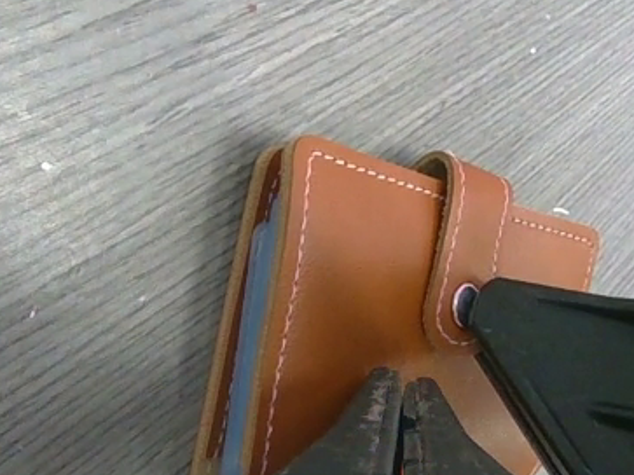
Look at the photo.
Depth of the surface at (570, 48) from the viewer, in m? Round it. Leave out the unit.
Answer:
0.22
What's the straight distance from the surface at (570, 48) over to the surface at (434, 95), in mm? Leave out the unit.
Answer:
67
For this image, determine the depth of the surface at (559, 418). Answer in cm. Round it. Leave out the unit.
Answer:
14
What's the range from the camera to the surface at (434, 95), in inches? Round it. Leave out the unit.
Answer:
7
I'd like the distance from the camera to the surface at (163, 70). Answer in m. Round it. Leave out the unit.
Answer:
0.12
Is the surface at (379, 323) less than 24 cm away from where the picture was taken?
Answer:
yes
